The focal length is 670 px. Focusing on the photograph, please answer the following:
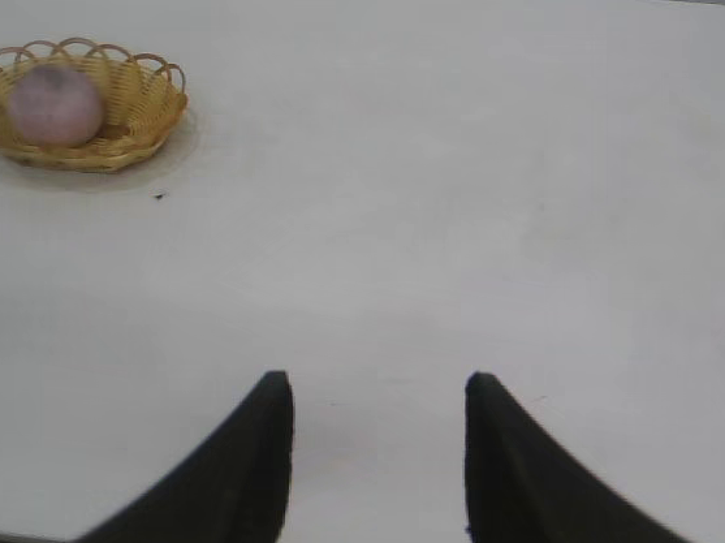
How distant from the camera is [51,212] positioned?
1.493ft

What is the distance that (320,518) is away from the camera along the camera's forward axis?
32.8 centimetres

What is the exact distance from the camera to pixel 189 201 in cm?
46.3

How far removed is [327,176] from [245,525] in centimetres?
40.6

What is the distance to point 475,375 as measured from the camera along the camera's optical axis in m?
0.38

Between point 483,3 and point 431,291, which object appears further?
point 483,3

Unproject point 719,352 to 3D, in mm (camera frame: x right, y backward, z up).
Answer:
(207, -387, -47)

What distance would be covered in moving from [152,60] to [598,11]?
0.41m

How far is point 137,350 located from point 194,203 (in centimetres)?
11.8

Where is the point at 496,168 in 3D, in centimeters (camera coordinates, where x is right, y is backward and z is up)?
(9.8, -48.5, 7.6)

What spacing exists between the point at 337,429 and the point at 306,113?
269mm

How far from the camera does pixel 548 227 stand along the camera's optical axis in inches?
17.64

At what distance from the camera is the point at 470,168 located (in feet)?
1.59

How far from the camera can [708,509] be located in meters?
0.33

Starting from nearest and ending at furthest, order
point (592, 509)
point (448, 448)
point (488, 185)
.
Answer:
1. point (592, 509)
2. point (448, 448)
3. point (488, 185)

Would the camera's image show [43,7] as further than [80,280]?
Yes

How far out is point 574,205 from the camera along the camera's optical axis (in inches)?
18.17

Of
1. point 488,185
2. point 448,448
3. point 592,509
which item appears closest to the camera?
point 592,509

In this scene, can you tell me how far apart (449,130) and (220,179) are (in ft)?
0.58

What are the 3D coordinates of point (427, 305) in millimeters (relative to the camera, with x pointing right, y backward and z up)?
(40, -407, -21)

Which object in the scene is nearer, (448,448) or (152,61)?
(448,448)

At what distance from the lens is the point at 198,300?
40.9 cm

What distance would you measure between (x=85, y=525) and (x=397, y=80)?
394mm
